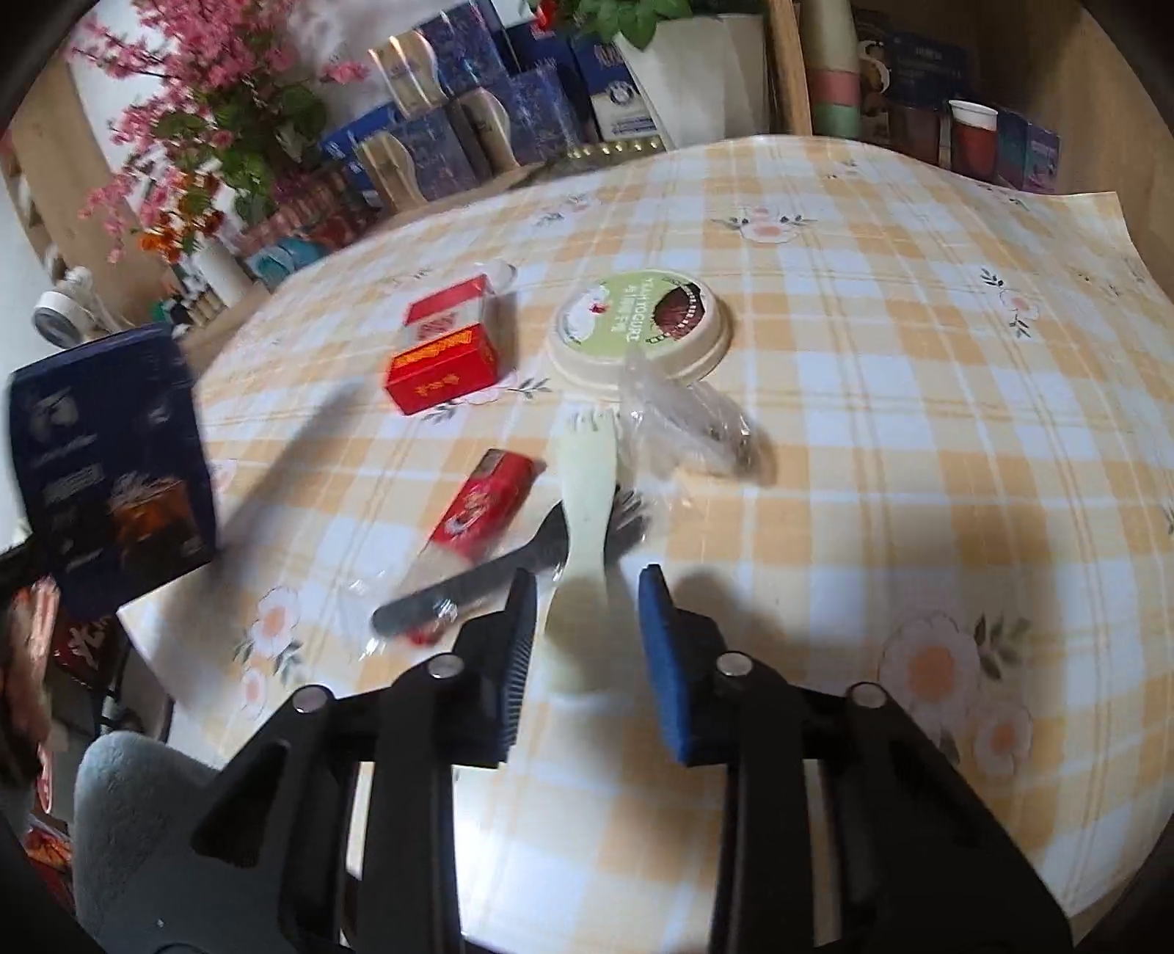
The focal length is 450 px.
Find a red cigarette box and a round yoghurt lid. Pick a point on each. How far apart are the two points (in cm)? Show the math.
Red cigarette box: pixel (446, 356), depth ≈ 21.2 cm
Round yoghurt lid: pixel (666, 312), depth ≈ 19.5 cm
Difference across the image ≈ 10.7 cm
Depth difference = 21.2 - 19.5 = 1.7 cm
Distance = √(difference across the image² + depth difference²) = √(10.7² + 1.7²) = 10.8 cm
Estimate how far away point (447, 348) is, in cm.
21.6
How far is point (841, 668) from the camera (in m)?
0.11
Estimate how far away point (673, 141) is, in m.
0.41
